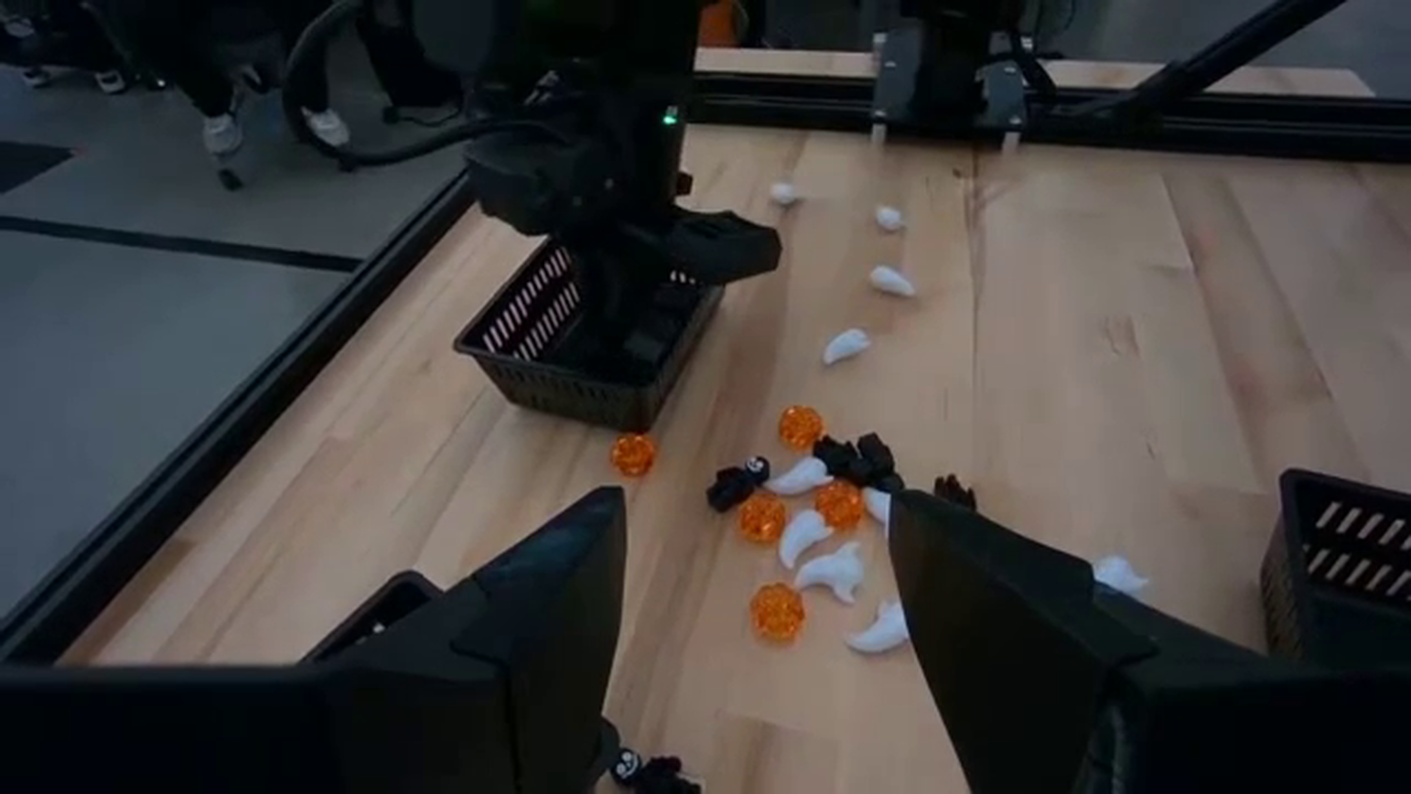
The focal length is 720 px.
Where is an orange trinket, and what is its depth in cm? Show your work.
Pixel: (777, 605)
Edges: (777, 583), (777, 640)
Size in the image = 640 − 583 = 57 px
True size ≈ 2.4 cm
Distance from the camera = focal length × true size ÷ size in the image = 720 × 2.4 ÷ 57 = 30.3 cm
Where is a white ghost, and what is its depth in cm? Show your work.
Pixel: (834, 570)
Edges: (810, 560), (862, 575)
Size in the image = √((862 − 810)² + (575 − 560)²) = 54 px
True size ≈ 2.4 cm
Distance from the camera = focal length × true size ÷ size in the image = 720 × 2.4 ÷ 54 = 32.0 cm
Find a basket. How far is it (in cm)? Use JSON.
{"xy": [1334, 574], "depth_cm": 29.6}
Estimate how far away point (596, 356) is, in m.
0.435
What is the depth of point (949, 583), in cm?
8.8
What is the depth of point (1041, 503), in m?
0.343
